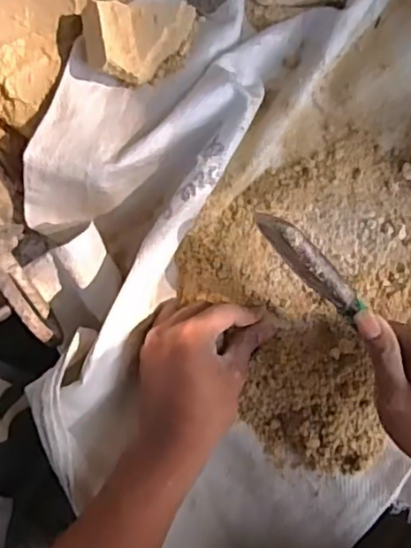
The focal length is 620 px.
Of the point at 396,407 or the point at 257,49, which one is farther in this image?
the point at 257,49

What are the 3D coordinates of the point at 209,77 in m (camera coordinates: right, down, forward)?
(0.004, -0.148, 0.475)

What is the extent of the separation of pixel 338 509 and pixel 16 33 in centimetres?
46.6

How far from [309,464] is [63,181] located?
30.4 cm

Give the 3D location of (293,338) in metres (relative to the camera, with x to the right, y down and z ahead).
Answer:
(0.073, 0.054, 0.501)

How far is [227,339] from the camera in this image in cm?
49.1

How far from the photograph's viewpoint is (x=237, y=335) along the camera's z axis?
19.26 inches

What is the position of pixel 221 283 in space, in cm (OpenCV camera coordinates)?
(1.4, 0.8, 50.0)

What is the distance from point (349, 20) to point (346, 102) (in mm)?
61

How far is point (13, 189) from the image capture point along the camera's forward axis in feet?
1.745

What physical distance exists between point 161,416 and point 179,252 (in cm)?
13.9

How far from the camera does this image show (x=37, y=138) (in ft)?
1.584

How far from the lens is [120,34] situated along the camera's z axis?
463 mm

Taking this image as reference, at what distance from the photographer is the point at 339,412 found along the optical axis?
0.501m

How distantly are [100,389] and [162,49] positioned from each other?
25.7cm

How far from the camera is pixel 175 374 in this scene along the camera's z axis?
43.9cm

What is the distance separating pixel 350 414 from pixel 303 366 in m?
0.059

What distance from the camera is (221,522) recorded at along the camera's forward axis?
0.525 meters

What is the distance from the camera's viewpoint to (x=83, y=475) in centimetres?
44.7

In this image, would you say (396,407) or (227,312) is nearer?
(396,407)
